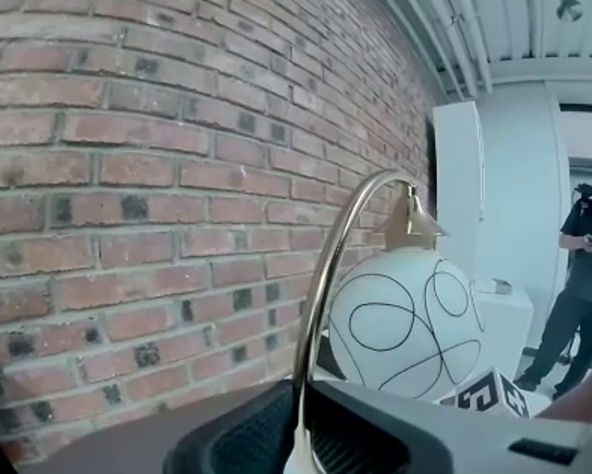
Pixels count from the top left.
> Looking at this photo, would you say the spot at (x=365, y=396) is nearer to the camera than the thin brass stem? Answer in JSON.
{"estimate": true}
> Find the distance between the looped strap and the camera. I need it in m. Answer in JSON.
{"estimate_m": null}
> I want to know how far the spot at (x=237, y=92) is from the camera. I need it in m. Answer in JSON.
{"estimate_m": 0.414}
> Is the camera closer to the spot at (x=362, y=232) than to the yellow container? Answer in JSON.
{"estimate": null}
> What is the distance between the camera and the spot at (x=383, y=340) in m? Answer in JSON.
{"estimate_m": 0.128}
